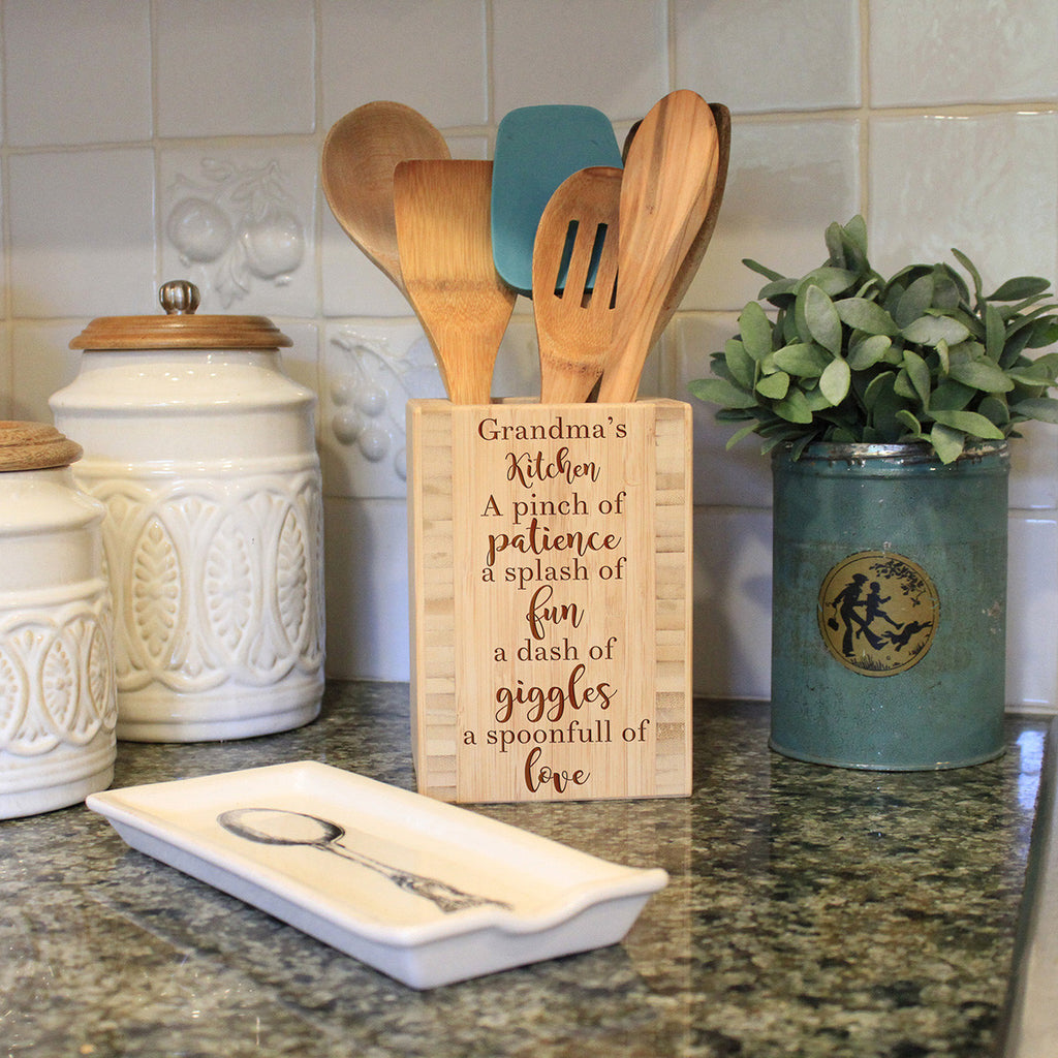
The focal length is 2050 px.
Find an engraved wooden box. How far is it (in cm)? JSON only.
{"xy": [550, 600], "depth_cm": 91.5}
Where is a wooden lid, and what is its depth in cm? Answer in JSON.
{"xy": [180, 328], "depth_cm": 101.6}
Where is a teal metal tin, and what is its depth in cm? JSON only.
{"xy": [891, 608], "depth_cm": 95.5}
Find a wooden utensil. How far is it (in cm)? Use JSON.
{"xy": [658, 226], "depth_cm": 91.0}
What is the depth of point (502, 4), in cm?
112.3
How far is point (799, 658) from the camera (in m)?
0.982
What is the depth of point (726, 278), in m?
1.105
